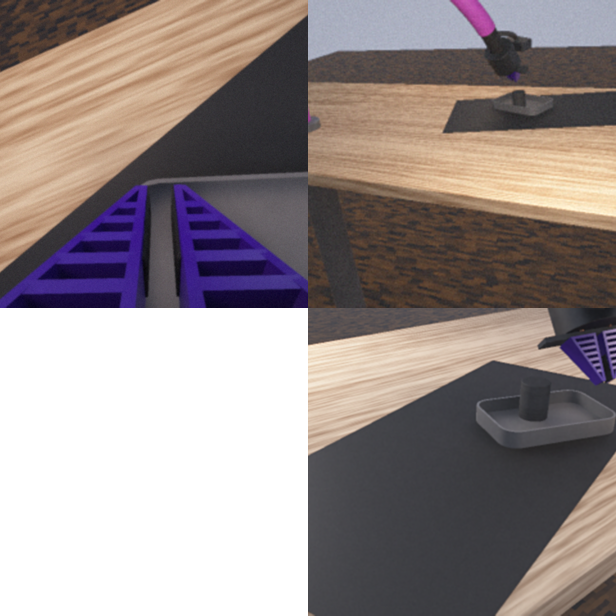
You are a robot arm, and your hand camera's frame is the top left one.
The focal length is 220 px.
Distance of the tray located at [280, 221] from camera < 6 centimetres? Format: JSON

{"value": false}

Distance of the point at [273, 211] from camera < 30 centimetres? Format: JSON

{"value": true}

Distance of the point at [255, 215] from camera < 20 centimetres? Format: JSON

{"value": true}

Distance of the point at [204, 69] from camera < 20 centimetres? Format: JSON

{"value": true}

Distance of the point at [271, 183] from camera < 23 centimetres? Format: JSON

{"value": true}

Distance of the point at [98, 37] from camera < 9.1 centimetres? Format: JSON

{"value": false}

